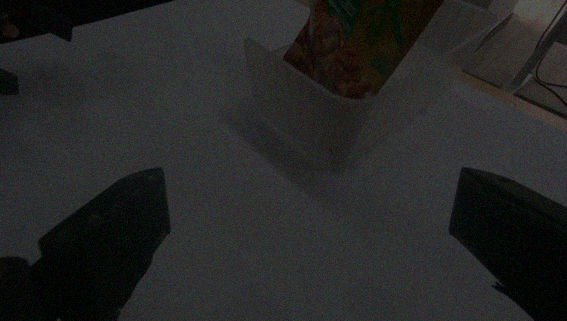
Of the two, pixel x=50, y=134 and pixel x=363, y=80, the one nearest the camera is pixel x=363, y=80.
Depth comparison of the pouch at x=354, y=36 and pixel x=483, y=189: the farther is the pouch at x=354, y=36.
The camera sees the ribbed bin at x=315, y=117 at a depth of 23.1 centimetres.
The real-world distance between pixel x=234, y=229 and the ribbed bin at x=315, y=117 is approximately 11.1 centimetres.
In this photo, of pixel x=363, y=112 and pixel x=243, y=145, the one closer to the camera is pixel x=363, y=112.
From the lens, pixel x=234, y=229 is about 23.6 centimetres away.
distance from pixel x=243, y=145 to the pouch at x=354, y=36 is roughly 14.3 centimetres
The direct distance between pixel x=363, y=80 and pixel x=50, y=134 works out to 30.7 centimetres.
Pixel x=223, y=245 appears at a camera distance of 22.7 centimetres.
